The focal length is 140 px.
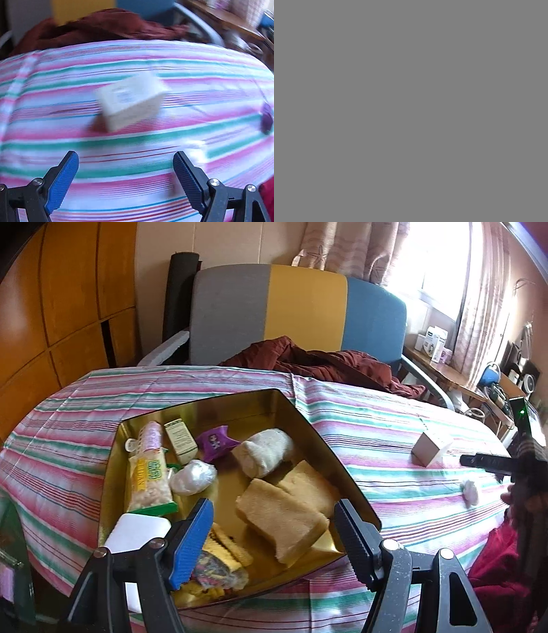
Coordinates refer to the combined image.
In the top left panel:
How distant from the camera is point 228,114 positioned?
258mm

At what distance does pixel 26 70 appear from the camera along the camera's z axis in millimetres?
303

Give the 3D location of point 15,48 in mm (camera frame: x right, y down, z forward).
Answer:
(-505, -275, 404)

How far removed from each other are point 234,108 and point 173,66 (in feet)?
0.57

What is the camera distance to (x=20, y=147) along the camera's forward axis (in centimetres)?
18.3

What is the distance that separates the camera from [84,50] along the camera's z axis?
0.34m

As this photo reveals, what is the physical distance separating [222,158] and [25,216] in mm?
330

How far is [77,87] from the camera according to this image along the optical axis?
0.880 ft

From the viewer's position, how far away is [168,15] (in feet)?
2.47

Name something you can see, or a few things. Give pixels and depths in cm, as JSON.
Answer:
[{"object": "striped cloth", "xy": [105, 206], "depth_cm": 15.6}, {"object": "small white box", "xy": [131, 101], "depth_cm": 19.5}]

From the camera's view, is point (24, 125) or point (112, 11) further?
point (112, 11)

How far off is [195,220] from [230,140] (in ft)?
0.50

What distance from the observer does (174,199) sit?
0.17 meters

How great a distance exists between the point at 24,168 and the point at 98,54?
0.30 metres

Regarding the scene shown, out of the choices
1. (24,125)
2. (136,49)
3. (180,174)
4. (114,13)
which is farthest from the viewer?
(114,13)

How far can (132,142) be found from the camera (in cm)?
21.5

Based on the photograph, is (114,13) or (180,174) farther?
(114,13)

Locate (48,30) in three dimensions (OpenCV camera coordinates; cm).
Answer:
(-34.6, -32.8, 42.7)
